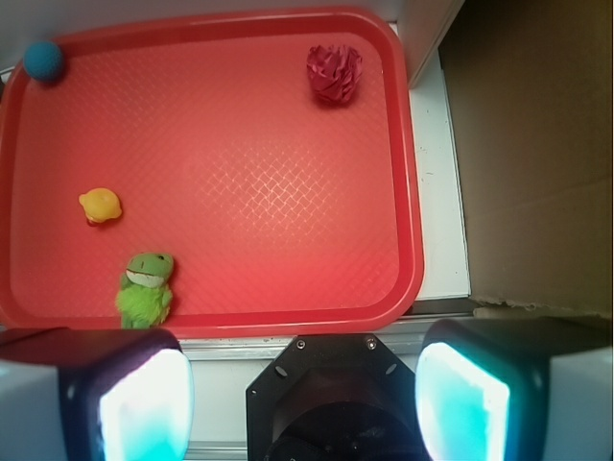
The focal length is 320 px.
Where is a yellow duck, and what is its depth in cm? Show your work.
Pixel: (101, 206)
Opposite edges: (84, 210), (119, 199)
Apparent span = sqrt((119 - 84)^2 + (210 - 199)^2) = 37 px
Physical span: about 3.5 cm
Depth = focal length * physical span / apparent span = 320 * 3.5 / 37 = 30.3 cm
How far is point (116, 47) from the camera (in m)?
0.335
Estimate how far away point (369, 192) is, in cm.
32.2
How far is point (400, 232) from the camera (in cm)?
31.3
